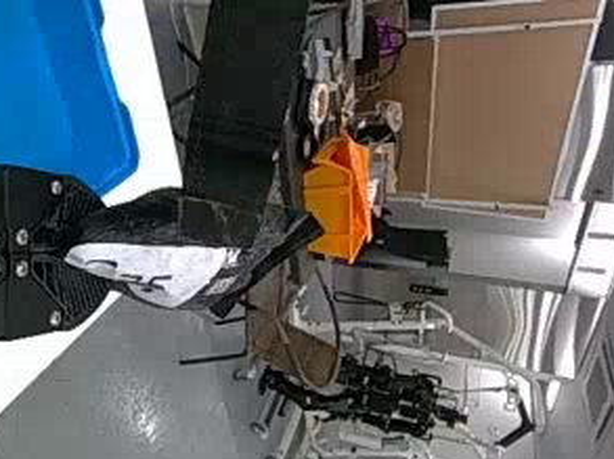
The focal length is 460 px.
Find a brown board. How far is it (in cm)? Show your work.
Location: (508, 78)
Opposite edges: (502, 201), (514, 32)
Apparent span = sqrt((514 - 502)^2 + (201 - 32)^2) = 169 px
Physical span: about 112.8 cm
Depth = focal length * physical span / apparent span = 460 * 112.8 / 169 = 307.0 cm
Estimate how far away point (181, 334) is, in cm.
234.7
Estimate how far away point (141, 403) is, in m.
2.087
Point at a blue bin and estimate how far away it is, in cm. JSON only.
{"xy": [1, 78], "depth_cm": 44.6}
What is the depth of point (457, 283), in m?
4.873
